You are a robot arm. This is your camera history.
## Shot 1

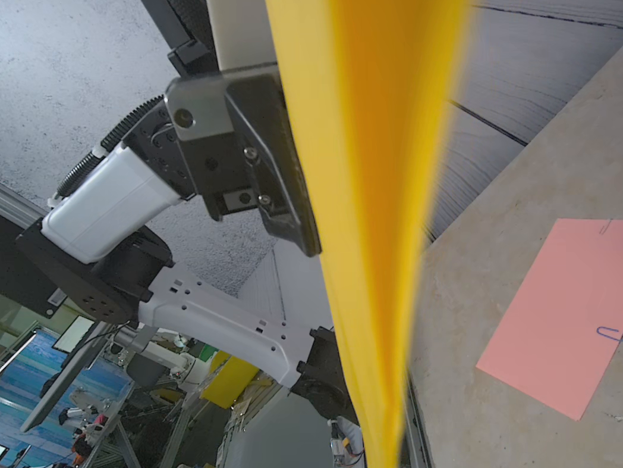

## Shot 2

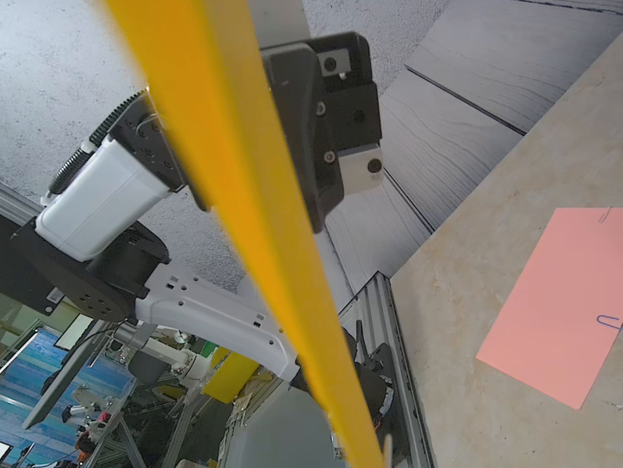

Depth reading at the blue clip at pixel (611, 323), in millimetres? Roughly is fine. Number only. 313
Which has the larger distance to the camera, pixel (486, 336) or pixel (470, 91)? pixel (470, 91)
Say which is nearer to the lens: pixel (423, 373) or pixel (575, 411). pixel (575, 411)
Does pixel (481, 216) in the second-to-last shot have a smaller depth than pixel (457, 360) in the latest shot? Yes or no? no
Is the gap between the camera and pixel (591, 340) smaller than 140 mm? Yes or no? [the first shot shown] no
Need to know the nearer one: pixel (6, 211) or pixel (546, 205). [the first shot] pixel (546, 205)
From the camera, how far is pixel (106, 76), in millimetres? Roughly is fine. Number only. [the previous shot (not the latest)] 668
